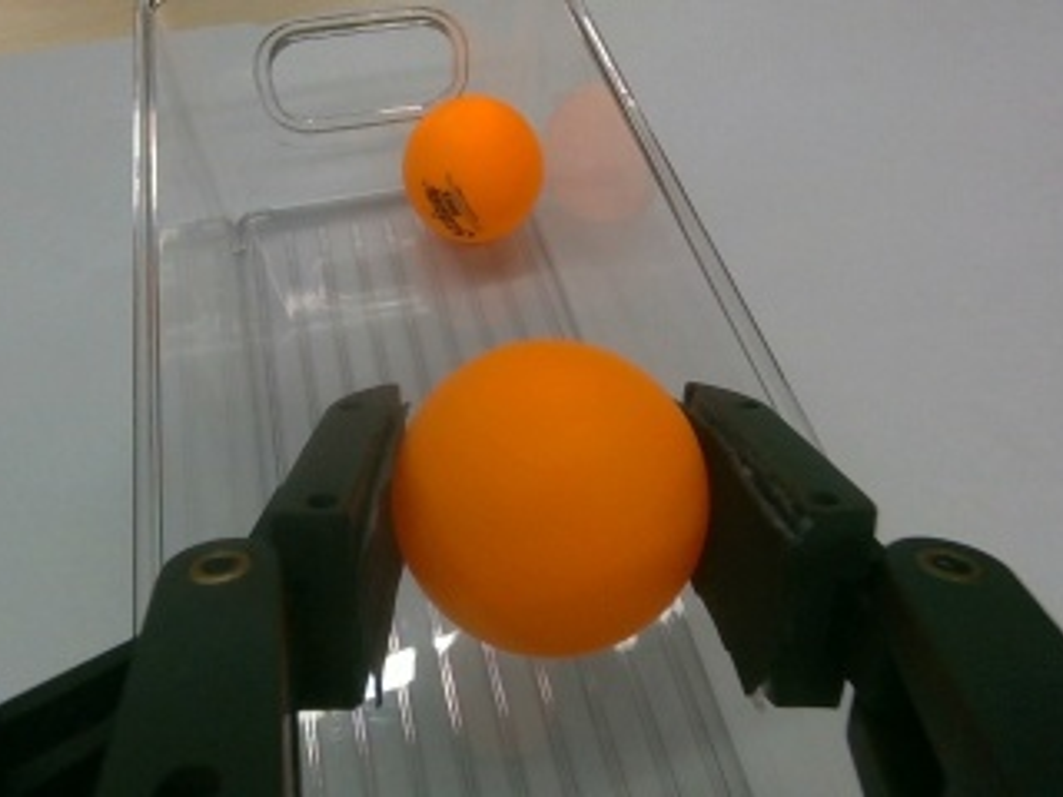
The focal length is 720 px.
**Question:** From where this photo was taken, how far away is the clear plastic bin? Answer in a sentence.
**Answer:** The clear plastic bin lies at roughly 0.218 meters from the camera.

